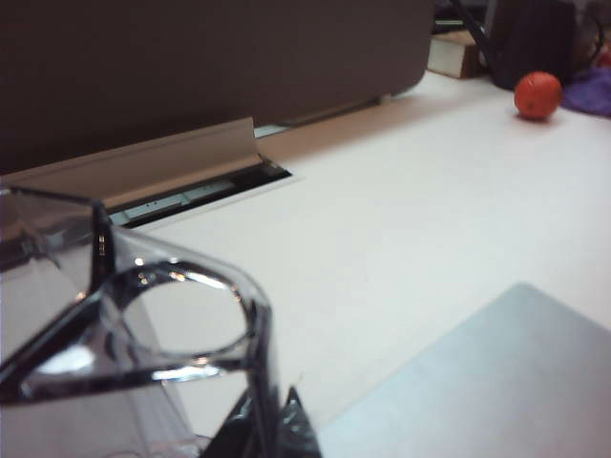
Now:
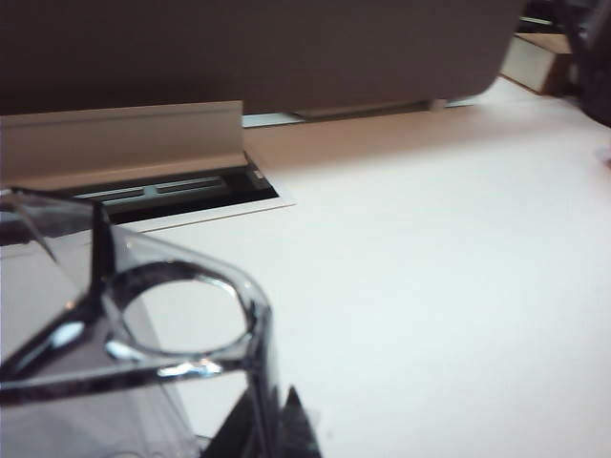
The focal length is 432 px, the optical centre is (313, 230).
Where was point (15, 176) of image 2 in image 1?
[115, 191]
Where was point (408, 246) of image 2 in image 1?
[388, 187]
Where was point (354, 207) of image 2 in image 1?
[346, 172]
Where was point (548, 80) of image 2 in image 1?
[463, 67]
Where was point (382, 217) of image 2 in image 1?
[366, 174]
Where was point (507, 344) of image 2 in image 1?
[460, 224]
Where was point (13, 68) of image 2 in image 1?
[103, 118]
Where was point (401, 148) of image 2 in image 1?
[367, 132]
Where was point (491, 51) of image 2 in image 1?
[415, 52]
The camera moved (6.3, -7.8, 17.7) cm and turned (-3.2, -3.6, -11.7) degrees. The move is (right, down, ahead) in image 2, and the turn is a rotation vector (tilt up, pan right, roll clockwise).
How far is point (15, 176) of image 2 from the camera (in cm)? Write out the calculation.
In image 1: (115, 191)
Lens distortion: small
Without the rotation = (115, 191) rotated by (3.2, 3.6, 11.7) degrees = (159, 132)
Disparity in x = 159 − 15 = 144 px
Pixels from centre = 159 − 313 = -154 px
Depth = (focal length × move right − pixels from centre × move ahead) / disparity = (432 × 6.3 − (-154) × 17.7) / 144 = (2721.6 − (-2725.8)) / 144 = 5447.4 / 144 = 37.8 cm
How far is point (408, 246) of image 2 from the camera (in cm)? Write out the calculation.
In image 1: (388, 187)
Lens distortion: small
Without the rotation = (388, 187) rotated by (3.2, 3.6, 11.7) degrees = (427, 181)
Disparity in y = 181 − 246 = -65 px
Pixels from centre = 181 − 230 = -49 px
Depth = (focal length × move down − pixels from centre × move ahead) / disparity = (432 × (-7.8) − (-49) × 17.7) / (-65) = (-3369.6 − (-867.3)) / (-65) = -2502.3 / (-65) = 38.5 cm
